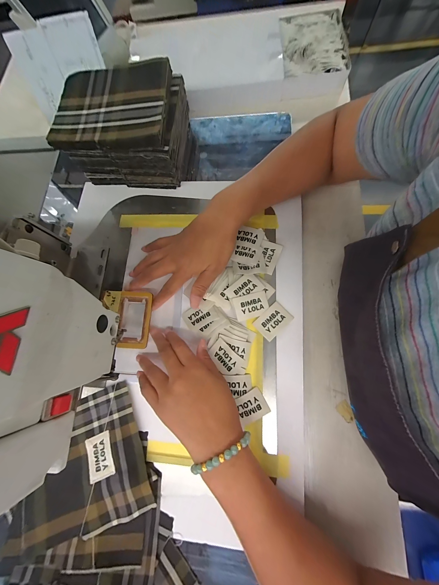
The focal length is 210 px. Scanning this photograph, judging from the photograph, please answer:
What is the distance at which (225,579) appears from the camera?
0.23 m

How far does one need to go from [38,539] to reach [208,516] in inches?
8.15

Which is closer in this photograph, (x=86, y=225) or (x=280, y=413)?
(x=280, y=413)

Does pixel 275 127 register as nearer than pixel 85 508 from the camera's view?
No

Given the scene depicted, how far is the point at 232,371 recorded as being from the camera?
27.8cm

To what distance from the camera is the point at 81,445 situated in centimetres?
27.7

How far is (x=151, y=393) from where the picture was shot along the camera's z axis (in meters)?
0.24

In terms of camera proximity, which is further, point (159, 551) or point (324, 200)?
point (324, 200)

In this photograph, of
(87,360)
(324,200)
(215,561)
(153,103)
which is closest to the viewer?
(87,360)

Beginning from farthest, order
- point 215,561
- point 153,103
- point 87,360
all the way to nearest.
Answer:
1. point 153,103
2. point 215,561
3. point 87,360

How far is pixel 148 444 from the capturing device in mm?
275

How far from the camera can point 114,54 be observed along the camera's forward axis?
45.0 cm

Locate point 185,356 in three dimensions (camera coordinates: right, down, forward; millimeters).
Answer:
(-41, 78, 250)

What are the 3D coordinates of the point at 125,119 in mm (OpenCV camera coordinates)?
(-134, -246, 294)

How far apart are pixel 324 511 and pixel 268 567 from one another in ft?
0.39

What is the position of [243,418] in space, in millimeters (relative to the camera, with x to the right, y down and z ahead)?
(30, 161, 265)

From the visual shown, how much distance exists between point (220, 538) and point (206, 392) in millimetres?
182

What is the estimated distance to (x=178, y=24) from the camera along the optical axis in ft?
1.57

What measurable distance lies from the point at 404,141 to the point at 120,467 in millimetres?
486

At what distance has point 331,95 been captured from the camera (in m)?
0.41

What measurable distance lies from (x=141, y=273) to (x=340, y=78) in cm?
50.4

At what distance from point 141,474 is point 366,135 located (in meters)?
0.49

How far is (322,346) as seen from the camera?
303 millimetres
